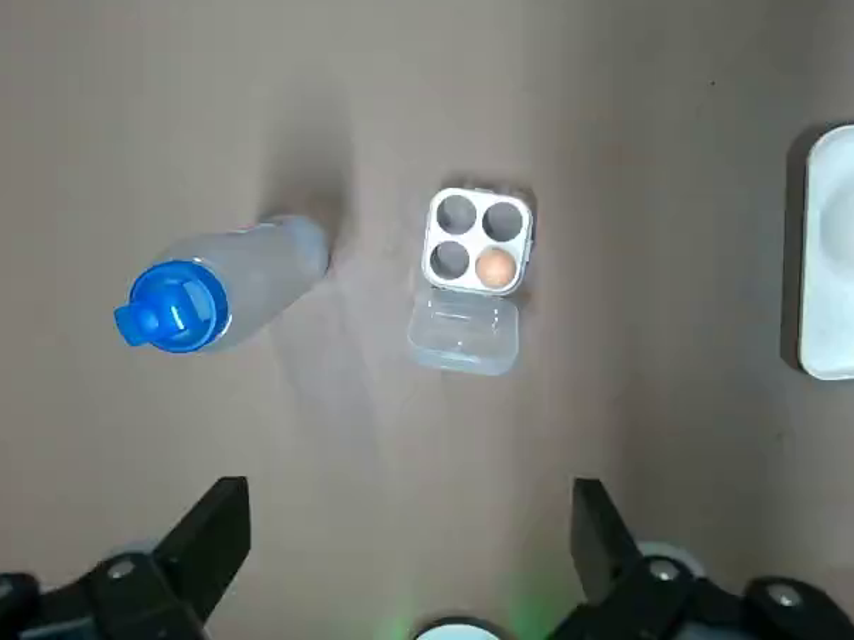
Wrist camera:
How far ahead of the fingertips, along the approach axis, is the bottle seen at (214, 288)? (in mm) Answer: 219 millimetres.
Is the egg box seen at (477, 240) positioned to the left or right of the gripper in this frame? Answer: Right.
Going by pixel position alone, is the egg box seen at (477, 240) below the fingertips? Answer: No.
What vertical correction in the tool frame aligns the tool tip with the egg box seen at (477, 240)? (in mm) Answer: Up 68 millimetres.
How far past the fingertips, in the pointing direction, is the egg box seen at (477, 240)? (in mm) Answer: 418 millimetres.
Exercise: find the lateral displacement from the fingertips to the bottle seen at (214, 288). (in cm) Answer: Left 15.1 centimetres.
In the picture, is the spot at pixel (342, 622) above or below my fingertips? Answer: Below.
